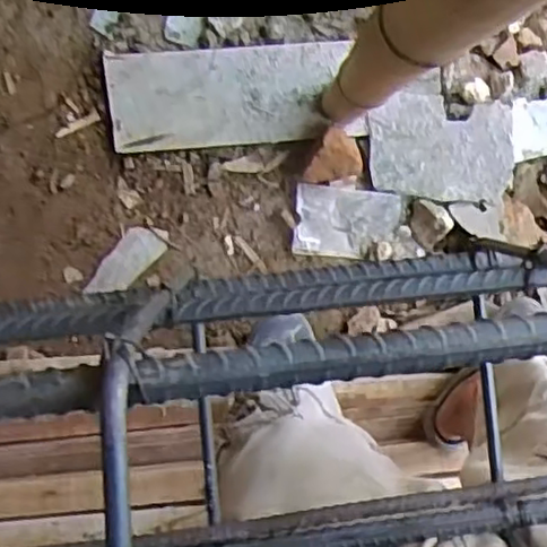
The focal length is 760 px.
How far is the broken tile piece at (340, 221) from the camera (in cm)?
127.5
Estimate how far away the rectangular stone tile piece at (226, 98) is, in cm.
120.5
